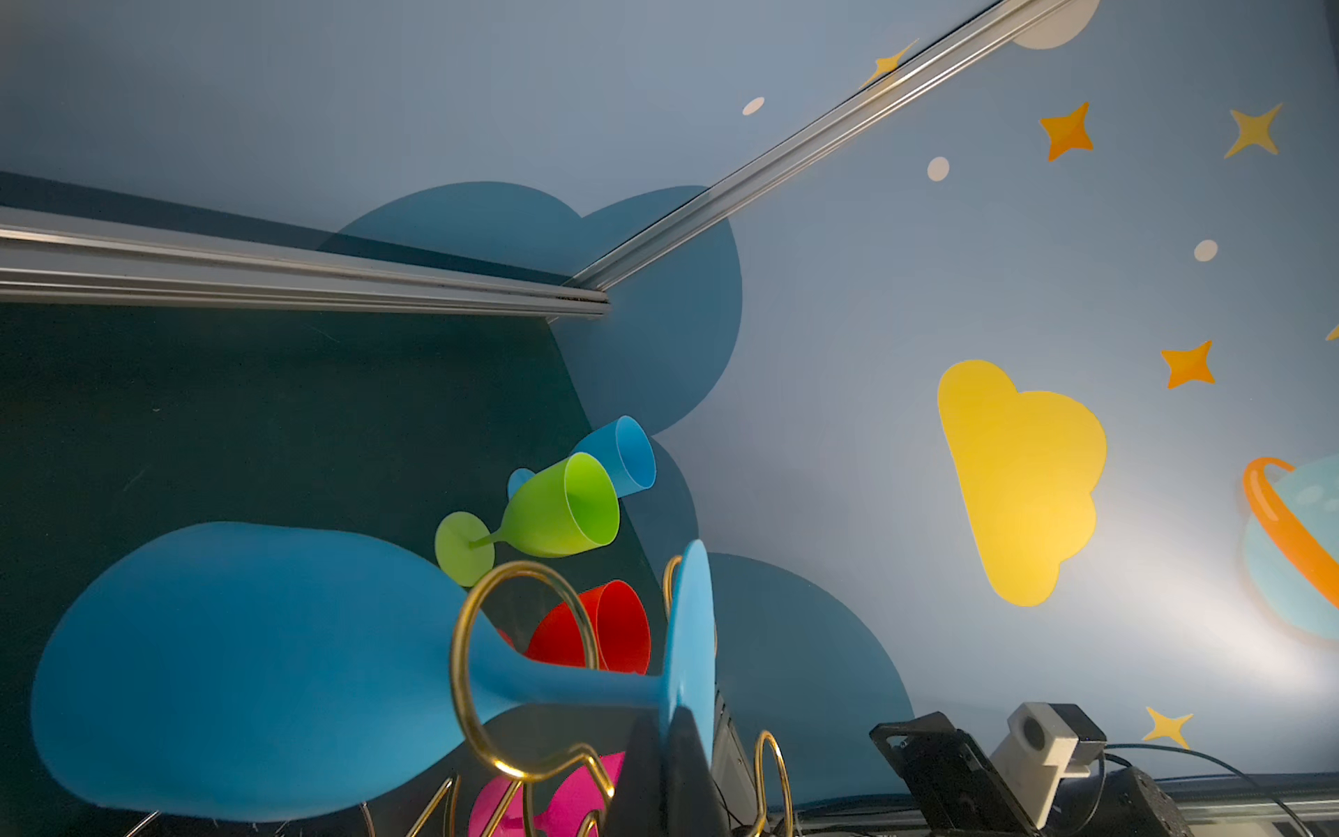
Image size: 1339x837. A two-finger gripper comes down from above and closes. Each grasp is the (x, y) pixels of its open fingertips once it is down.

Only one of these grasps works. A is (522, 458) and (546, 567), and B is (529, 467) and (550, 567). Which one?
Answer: B

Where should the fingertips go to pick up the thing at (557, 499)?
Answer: [[534, 466], [566, 563]]

